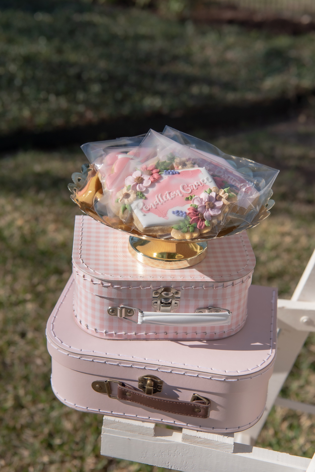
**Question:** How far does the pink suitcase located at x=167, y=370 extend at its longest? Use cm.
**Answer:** 28.5 cm

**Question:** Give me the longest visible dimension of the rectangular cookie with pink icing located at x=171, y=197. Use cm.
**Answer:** 10.0 cm

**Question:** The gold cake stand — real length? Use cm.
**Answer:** 23.5 cm

